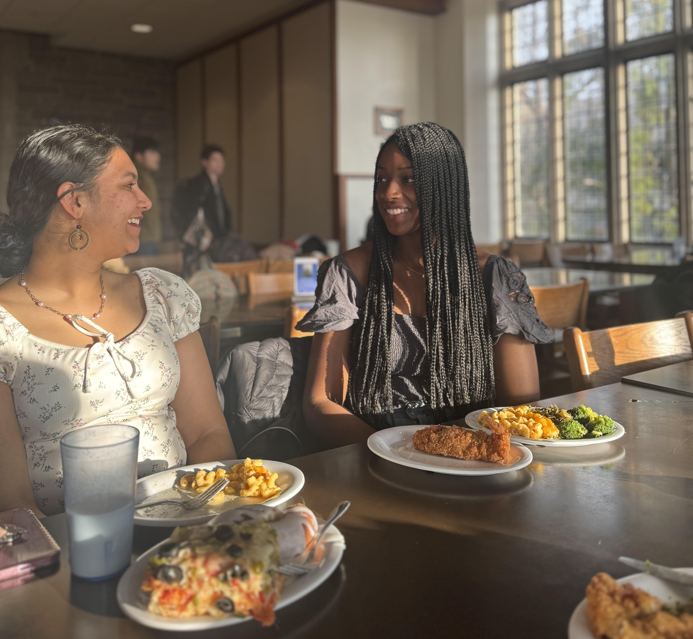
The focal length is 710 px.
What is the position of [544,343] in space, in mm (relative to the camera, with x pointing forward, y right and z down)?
(1786, 500, 61)

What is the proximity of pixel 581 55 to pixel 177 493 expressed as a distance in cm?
785

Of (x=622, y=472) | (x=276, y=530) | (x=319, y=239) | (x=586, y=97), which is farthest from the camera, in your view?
(x=586, y=97)

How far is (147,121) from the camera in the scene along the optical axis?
34.7 ft

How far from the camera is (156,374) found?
1.39 metres

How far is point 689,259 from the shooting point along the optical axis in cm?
400

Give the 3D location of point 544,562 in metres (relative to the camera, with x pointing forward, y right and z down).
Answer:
(0.77, 0.22, 0.27)

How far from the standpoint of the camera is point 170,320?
1.48 metres

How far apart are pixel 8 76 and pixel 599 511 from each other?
1032 cm

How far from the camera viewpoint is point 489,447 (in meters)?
1.07

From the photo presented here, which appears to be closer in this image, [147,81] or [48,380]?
[48,380]

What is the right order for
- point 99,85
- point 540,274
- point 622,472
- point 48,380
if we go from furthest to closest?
1. point 99,85
2. point 540,274
3. point 48,380
4. point 622,472

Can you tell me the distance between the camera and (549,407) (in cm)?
130

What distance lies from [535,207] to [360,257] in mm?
7046

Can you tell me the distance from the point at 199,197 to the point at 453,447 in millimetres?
4947

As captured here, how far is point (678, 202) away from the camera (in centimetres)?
708

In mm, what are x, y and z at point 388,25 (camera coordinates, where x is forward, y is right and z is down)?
(8273, 494, -3434)

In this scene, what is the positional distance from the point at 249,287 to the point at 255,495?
2490 millimetres

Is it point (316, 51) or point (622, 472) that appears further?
point (316, 51)

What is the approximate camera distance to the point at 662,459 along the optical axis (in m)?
1.08

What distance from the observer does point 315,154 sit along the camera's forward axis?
8.40 metres

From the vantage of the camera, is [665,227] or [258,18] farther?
[258,18]

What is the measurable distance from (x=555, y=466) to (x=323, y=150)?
7557 mm
